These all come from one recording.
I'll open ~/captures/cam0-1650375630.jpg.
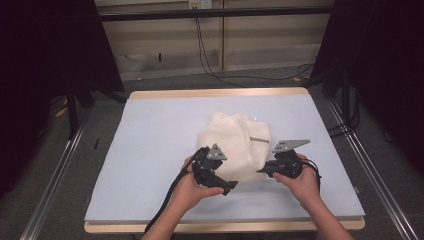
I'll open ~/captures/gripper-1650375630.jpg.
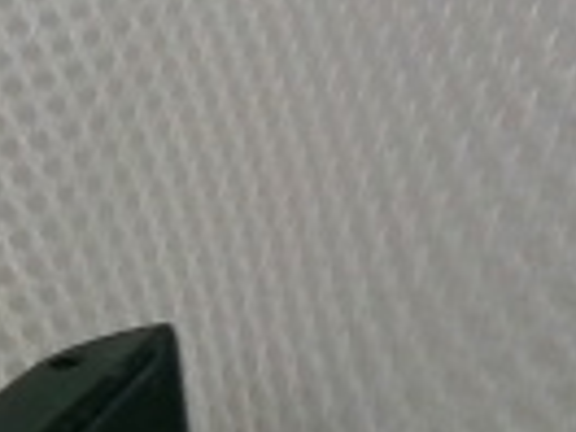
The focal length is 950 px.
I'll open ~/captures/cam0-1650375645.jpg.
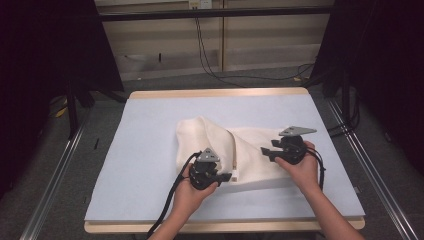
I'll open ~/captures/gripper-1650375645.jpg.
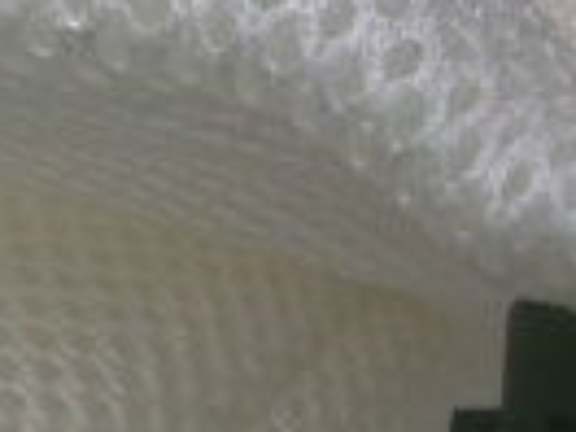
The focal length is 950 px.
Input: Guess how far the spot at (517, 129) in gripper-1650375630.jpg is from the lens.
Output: The depth is 134 mm.
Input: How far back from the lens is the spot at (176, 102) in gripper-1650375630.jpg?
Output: The spot at (176, 102) in gripper-1650375630.jpg sits about 183 mm away.
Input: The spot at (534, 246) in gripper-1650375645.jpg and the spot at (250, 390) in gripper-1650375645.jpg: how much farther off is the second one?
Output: Looks like 46 mm.
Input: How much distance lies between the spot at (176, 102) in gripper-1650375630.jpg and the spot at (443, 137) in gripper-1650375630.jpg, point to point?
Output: That's roughly 57 mm.
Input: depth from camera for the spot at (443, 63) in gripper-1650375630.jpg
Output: 153 mm, roughly.
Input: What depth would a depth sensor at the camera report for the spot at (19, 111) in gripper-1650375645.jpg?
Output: It's 109 mm away.
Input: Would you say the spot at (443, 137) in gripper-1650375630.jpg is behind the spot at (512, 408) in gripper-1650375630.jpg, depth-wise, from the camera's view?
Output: yes
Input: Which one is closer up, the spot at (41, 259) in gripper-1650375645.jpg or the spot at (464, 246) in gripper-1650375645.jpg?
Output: It's the spot at (464, 246) in gripper-1650375645.jpg.
